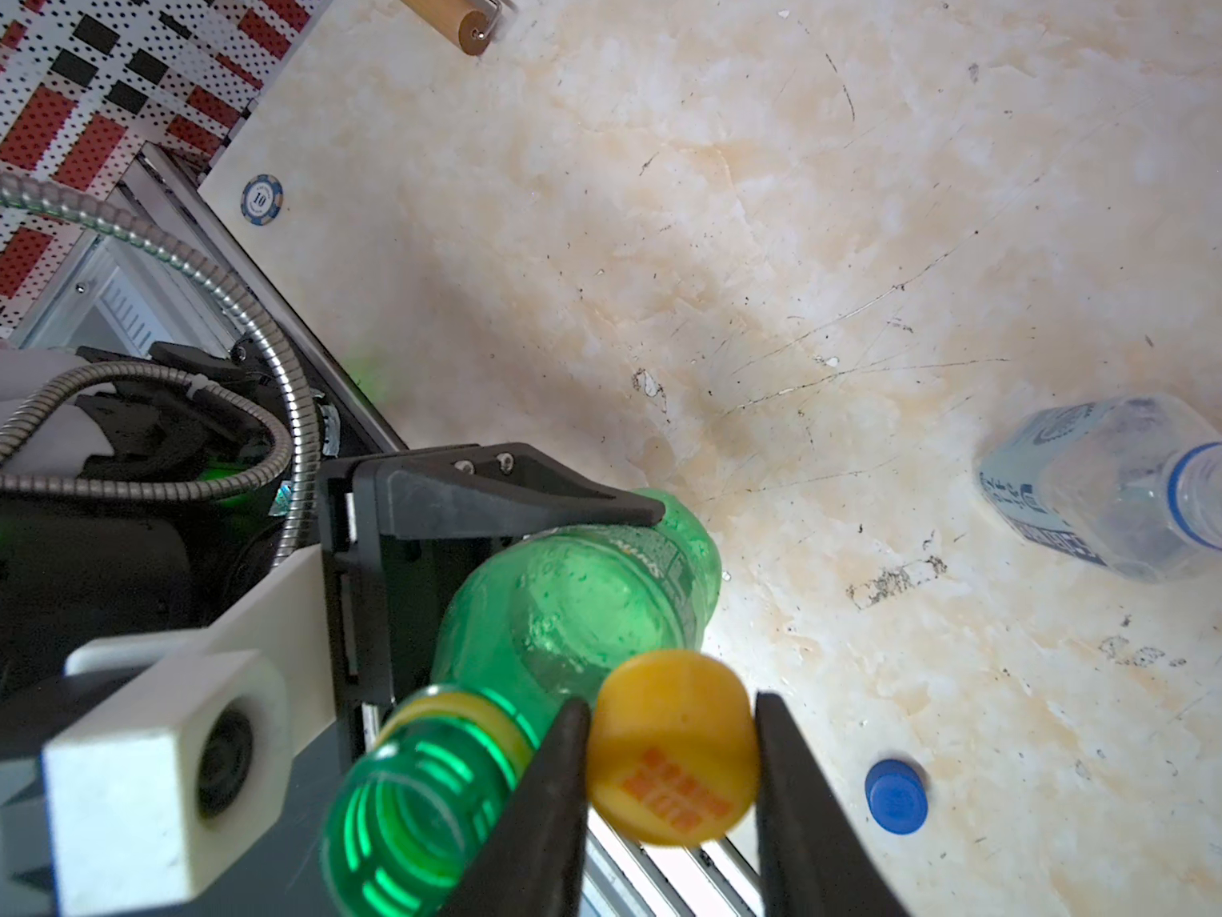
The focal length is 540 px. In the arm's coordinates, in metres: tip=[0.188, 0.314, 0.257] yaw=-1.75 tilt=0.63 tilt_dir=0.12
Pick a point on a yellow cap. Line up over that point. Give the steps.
Yellow cap: pixel (673, 759)
Where the gripper would land: (677, 736)
Offset right in the picture ≈ 0.003 m
Offset up in the picture ≈ 0.003 m
Picture right, in the arm's axes = (cos(yaw), sin(yaw)) = (cos(-1.75), sin(-1.75)) = (-0.178, -0.984)
Picture up, in the arm's axes = (-sin(yaw), cos(yaw)) = (0.984, -0.178)
Move = offset right · picture right + offset up · picture up = 0.003 · (-0.178, -0.984) + 0.003 · (0.984, -0.178) = (0.002, -0.003) m
Goal = tip + move = (0.188, 0.314) + (0.002, -0.003) = (0.190, 0.311) m
Distance to move = √(0.002² + (-0.003)²) = 0.004 m
Lined up to begin with (within 0.02 m)? 0.004 < 0.02, so yes
